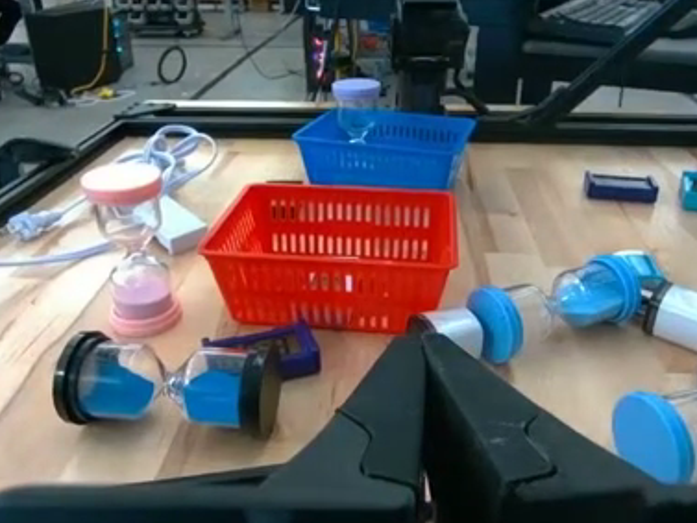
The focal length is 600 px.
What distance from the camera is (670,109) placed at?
2.529 ft

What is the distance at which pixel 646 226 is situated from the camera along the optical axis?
504mm

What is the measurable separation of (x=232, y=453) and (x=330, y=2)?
97.7cm

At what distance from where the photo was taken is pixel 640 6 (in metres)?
1.09

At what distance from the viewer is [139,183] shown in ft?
1.11

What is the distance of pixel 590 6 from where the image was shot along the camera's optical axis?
1.07m

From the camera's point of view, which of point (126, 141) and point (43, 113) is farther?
point (43, 113)

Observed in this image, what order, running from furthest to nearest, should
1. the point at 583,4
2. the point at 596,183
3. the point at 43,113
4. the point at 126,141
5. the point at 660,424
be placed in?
the point at 43,113, the point at 583,4, the point at 126,141, the point at 596,183, the point at 660,424

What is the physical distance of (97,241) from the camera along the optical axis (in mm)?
491

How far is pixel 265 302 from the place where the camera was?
0.37 m

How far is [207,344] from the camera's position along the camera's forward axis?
0.34 meters

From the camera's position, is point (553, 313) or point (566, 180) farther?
point (566, 180)

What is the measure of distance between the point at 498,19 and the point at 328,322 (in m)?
0.77

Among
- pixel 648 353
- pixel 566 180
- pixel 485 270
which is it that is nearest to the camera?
pixel 648 353

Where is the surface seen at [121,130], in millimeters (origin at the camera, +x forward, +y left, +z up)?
(726, 273, 159)

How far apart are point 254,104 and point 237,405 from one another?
0.65 meters

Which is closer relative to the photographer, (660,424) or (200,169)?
(660,424)

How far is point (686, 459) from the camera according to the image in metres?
0.24

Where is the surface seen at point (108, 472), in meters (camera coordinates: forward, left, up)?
(0.282, 0.112, -0.098)

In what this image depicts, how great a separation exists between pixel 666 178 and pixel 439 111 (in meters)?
0.26

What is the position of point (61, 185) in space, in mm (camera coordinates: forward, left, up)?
(594, 281, 75)

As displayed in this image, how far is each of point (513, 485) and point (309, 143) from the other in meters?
0.50

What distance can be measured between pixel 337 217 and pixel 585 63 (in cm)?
67.2
